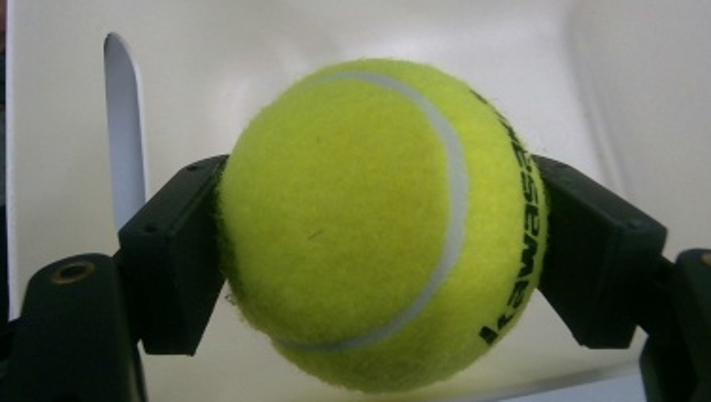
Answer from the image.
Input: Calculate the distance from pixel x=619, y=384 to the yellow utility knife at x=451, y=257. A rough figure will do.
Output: I can't see the yellow utility knife here.
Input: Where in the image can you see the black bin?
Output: The camera can't see the black bin from here.
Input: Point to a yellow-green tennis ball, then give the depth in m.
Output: x=381, y=223, 0.06m
